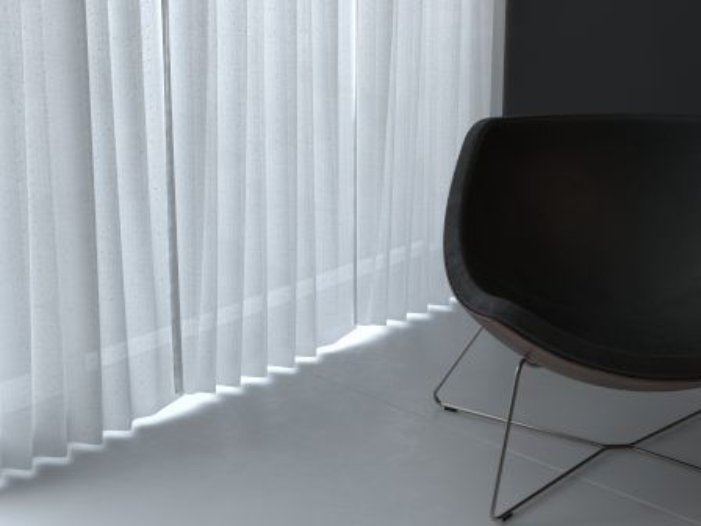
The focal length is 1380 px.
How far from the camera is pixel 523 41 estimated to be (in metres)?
3.87

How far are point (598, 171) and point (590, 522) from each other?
866mm

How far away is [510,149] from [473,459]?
711mm

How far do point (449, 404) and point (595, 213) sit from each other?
1.87 ft

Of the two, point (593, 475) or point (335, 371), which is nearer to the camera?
point (593, 475)

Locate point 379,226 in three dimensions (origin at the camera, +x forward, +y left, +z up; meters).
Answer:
(3.70, -0.08, 0.10)

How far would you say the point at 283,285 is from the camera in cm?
345

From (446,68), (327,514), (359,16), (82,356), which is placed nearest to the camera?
(327,514)

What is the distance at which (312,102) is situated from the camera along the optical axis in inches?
133

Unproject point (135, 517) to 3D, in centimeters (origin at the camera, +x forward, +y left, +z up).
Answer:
(282, 43, -51)

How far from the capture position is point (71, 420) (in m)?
3.10

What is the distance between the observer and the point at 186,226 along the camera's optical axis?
318 centimetres

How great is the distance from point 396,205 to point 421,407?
2.14 feet

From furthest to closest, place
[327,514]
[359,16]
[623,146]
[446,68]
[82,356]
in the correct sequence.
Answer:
[446,68], [359,16], [623,146], [82,356], [327,514]

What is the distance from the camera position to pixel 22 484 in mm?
2956

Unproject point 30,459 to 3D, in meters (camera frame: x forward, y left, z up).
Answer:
(2.98, 0.68, -0.42)

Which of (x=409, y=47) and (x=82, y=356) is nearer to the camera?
(x=82, y=356)

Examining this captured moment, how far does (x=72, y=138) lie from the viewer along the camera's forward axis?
2892 millimetres

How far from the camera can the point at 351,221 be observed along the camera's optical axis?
3602 millimetres

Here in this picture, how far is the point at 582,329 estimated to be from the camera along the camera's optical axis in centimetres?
301

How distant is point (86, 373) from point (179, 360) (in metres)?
0.27

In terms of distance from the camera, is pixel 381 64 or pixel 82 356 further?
pixel 381 64

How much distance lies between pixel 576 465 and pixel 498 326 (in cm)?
50
